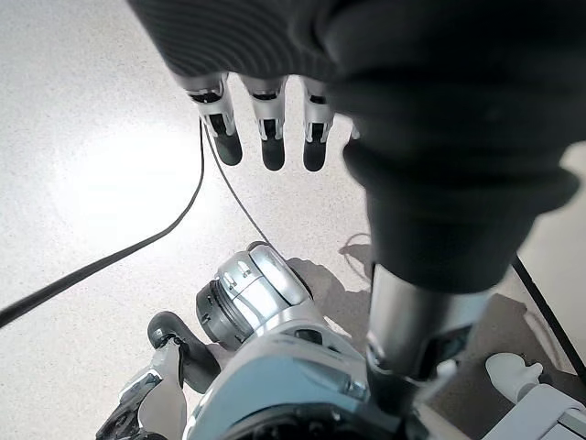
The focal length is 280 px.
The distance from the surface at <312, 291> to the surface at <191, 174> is 14.9in.
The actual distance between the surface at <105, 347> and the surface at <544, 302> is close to 41.0in.
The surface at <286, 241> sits 25.3in from the camera.
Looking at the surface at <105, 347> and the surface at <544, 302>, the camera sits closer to the surface at <105, 347>.
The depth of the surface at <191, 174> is 24.3in.
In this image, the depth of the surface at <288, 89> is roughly 26.2in.
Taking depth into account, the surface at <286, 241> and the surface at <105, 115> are 18.7in apart.
